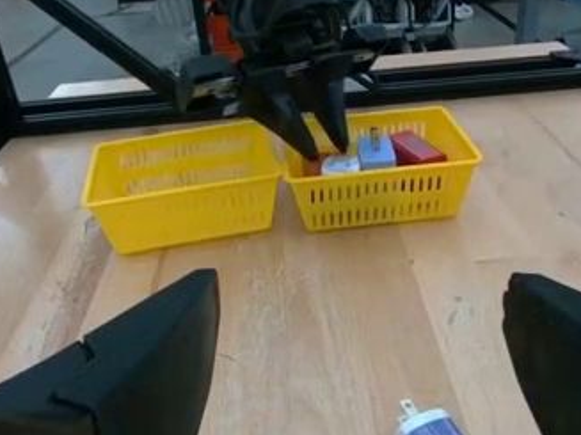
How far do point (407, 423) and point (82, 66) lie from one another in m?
3.278

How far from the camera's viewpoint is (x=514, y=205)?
1.559 feet

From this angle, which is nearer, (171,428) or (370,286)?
(171,428)

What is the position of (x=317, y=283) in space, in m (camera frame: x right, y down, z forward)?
(0.019, 0.046, 0.413)

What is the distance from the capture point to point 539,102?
646mm

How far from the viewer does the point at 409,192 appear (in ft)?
1.448

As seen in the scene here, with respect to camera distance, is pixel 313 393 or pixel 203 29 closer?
pixel 313 393

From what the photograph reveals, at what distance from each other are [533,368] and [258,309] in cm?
31.0

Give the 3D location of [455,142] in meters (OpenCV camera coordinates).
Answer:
(0.138, -0.062, 0.475)

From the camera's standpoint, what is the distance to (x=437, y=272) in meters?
0.411

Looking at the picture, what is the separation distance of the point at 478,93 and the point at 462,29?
2.878m

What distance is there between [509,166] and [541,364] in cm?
47.5

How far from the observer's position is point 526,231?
44.3cm

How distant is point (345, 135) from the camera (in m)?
0.449

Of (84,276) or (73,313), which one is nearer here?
(73,313)

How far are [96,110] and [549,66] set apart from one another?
1.807 feet

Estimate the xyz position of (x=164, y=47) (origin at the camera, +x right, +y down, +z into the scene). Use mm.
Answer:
(-678, -920, 3082)

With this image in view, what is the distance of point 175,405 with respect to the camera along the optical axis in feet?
0.272

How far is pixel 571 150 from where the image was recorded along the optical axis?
54.7cm

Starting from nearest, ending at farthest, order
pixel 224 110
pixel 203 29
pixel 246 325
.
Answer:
pixel 246 325, pixel 224 110, pixel 203 29

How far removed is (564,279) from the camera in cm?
39.2

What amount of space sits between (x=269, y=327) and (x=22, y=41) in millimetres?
3784

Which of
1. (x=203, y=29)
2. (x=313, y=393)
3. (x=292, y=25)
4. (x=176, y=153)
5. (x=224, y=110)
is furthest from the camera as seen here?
(x=203, y=29)
